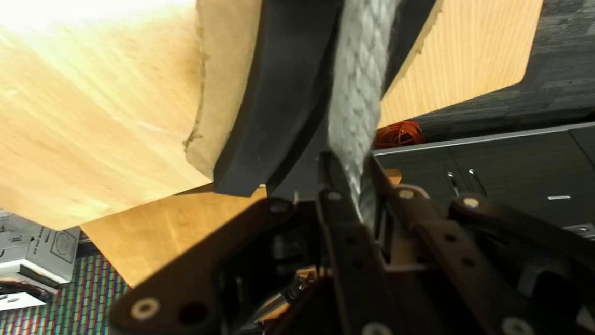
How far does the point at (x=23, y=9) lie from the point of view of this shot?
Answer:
19.3 centimeters
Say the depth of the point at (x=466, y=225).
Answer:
11.6 centimeters
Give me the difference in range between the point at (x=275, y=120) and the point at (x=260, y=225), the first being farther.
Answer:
8.4 centimeters
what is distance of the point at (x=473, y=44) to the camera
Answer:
26.3 centimeters
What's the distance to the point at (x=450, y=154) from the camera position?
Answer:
168.0 centimeters
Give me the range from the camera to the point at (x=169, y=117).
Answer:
27.6 centimeters
